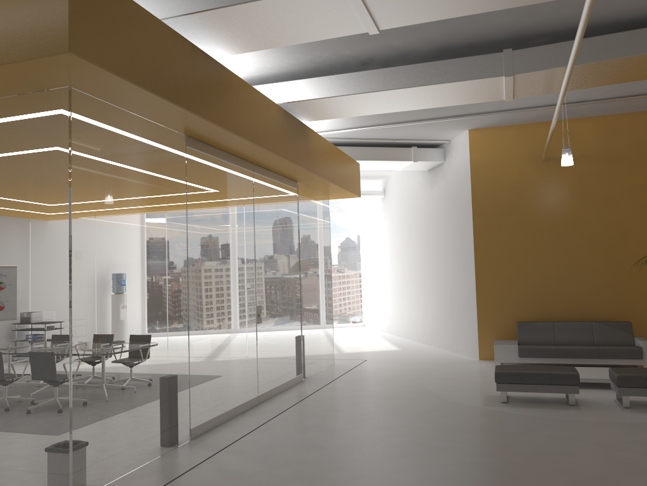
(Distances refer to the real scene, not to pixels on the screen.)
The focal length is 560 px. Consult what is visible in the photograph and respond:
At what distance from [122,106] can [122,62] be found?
0.75m

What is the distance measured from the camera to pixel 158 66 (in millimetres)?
4857

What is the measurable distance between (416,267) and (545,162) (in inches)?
174

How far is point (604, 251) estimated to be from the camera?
1021 cm

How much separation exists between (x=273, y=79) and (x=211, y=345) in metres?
3.83

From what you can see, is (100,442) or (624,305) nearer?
(100,442)

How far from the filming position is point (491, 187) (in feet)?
35.7

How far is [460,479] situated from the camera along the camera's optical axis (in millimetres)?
4582

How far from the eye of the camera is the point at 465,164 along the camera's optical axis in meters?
11.2

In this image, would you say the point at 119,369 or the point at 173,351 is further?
the point at 173,351

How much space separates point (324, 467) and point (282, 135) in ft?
14.1

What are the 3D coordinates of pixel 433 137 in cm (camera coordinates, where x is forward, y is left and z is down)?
(1163, -227, -218)

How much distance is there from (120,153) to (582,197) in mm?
8485

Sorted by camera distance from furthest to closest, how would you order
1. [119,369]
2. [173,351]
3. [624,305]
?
[624,305] > [173,351] > [119,369]

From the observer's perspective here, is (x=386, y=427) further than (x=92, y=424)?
Yes

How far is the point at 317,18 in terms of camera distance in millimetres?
5267

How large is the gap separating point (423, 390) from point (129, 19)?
6131 millimetres

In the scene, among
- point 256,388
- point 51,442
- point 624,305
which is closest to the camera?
point 51,442

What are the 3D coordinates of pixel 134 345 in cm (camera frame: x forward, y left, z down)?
(515, 173, 94)

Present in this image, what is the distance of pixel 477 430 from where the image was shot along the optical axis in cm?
599

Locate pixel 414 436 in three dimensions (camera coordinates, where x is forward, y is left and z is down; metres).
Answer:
(5.86, -0.95, 2.02)

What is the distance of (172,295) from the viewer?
5.77 meters

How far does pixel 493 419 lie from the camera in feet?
21.1
